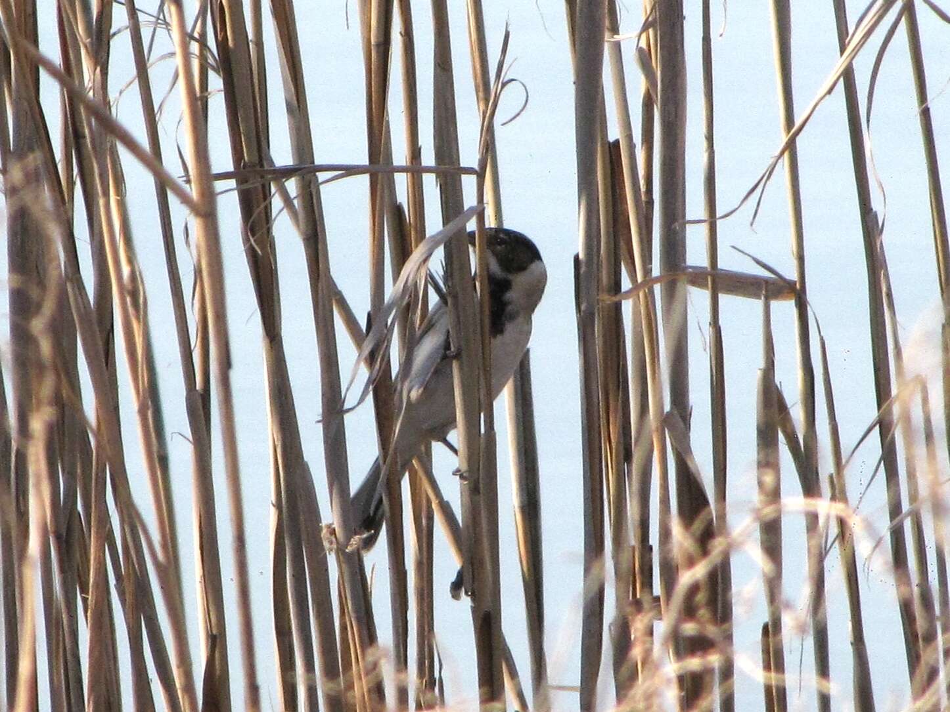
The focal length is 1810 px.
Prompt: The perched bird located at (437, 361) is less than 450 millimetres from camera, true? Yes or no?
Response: no

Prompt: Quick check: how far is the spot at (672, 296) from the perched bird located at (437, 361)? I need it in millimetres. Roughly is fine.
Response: 191

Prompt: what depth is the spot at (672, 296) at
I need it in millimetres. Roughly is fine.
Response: 547

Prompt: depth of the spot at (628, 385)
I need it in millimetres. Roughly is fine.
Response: 595

